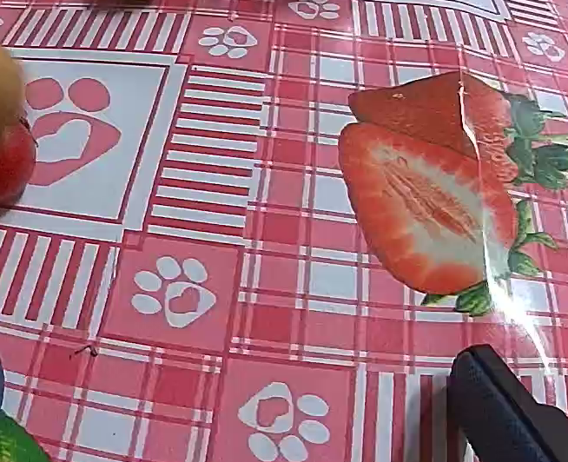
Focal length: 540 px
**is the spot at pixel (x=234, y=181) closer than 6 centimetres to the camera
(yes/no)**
no

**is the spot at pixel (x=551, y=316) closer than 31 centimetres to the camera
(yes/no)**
yes

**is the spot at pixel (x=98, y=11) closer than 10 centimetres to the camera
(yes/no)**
no

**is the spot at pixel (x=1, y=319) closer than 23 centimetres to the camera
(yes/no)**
yes

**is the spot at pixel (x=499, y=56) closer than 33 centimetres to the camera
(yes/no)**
yes

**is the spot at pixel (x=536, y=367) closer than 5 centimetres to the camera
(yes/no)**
no

